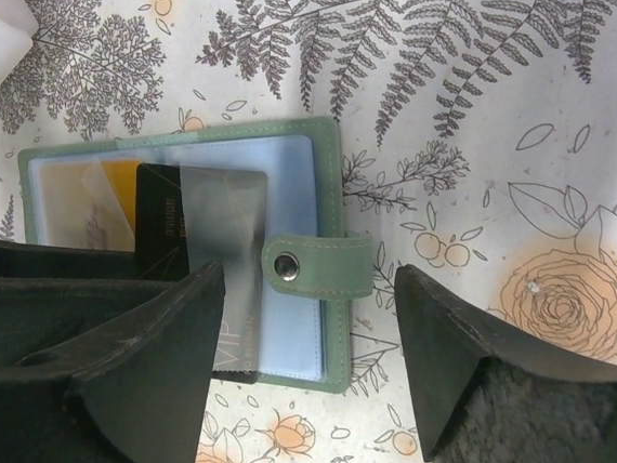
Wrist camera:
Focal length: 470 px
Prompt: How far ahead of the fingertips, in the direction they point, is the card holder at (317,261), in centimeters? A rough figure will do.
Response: 1

